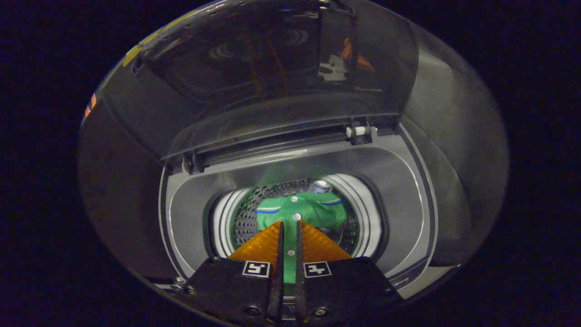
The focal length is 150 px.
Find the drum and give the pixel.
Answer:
(244, 222)

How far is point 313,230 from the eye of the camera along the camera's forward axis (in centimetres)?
10.9

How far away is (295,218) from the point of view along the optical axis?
12.6 centimetres

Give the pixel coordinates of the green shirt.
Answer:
(312, 210)

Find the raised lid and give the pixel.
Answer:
(273, 81)

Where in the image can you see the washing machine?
(409, 181)
